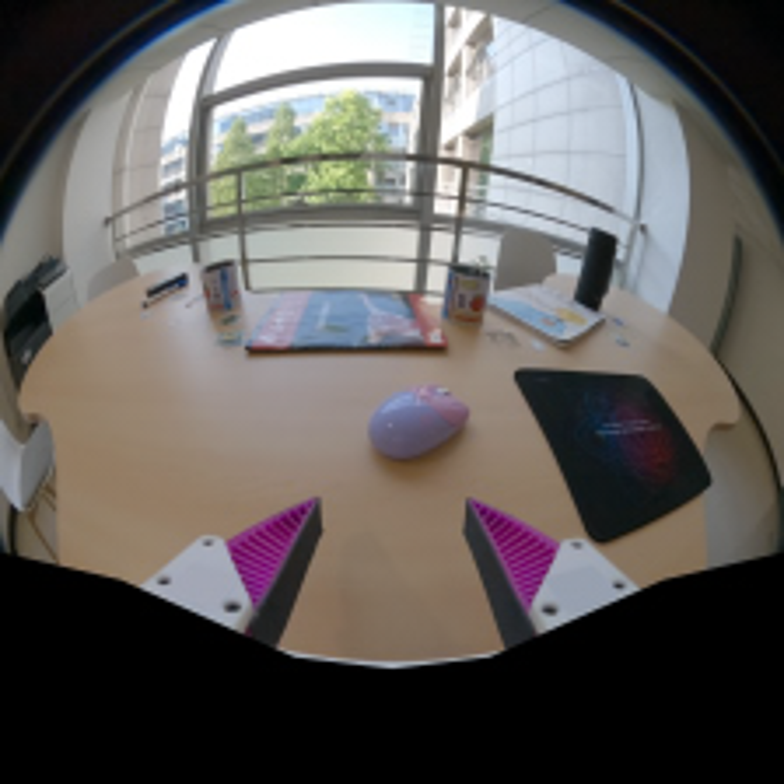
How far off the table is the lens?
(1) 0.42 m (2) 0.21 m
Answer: (2)
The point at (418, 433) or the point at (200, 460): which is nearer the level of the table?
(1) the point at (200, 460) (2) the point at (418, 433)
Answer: (1)
